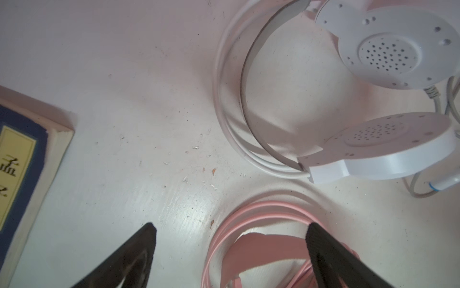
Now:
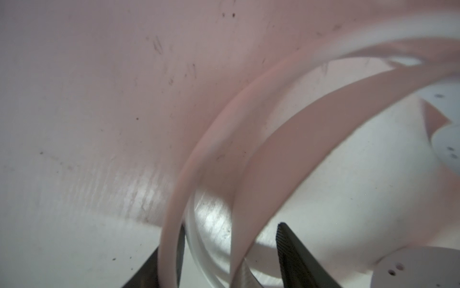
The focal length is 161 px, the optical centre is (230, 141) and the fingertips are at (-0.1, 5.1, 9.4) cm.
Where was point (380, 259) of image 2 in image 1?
[331, 137]
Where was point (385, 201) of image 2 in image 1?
[326, 94]
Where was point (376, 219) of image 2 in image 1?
[323, 106]
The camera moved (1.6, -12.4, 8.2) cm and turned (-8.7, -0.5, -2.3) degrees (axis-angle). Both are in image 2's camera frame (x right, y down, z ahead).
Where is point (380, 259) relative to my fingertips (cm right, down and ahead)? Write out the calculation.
Match in image 1: (331, 137)
Lens distortion: small
Without the rotation = (331, 137) rotated by (8.7, 0.5, 2.3) degrees = (335, 116)
Shift in y = 116 − 259 = -143 px
Pixels from centre = 116 − 141 = -25 px
Depth = (focal length × move down − pixels from centre × move ahead) ÷ shift = (161 × (-12.4) − (-25) × 8.2) ÷ (-143) = (-1996.4 − (-205)) ÷ (-143) = -1791.4 ÷ (-143) = 12.5 cm
Right of the camera ≈ 11.7 cm
Down from the camera ≈ 8.6 cm
From the fingertips = (right, down, depth) − fingertips = (11.7, 8.6, 12.5) − (-0.1, 5.1, 9.4) = (11.8, 3.5, 3.1) cm
Would closing now pinch that exact spot? no
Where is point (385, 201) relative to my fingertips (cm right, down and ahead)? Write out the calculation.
Match in image 1: (326, 94)
Lens distortion: small
Without the rotation = (326, 94) rotated by (8.7, 0.5, 2.3) degrees = (336, 70)
Shift in y = 70 − 201 = -131 px
Pixels from centre = 70 − 141 = -71 px
Depth = (focal length × move down − pixels from centre × move ahead) ÷ shift = (161 × (-12.4) − (-71) × 8.2) ÷ (-131) = (-1996.4 − (-582.2)) ÷ (-131) = -1414.2 ÷ (-131) = 10.8 cm
Right of the camera ≈ 10.4 cm
Down from the camera ≈ 3.8 cm
From the fingertips = (right, down, depth) − fingertips = (10.4, 3.8, 10.8) − (-0.1, 5.1, 9.4) = (10.5, -1.3, 1.4) cm
Would closing now pinch that exact spot? no
